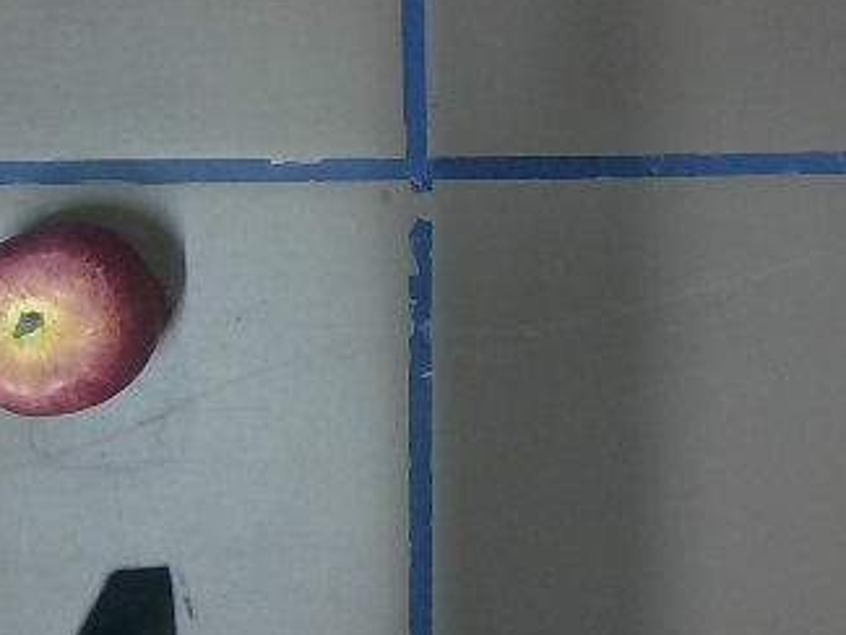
Which of right or left would make the claim 'the red apple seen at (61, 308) isn't on the gripper's ___' a lie, judging by the camera view?
left
Imagine wiping the image blank with a sideways stroke beginning at the left border. Does the red apple vanish ahead of the centre point?
yes
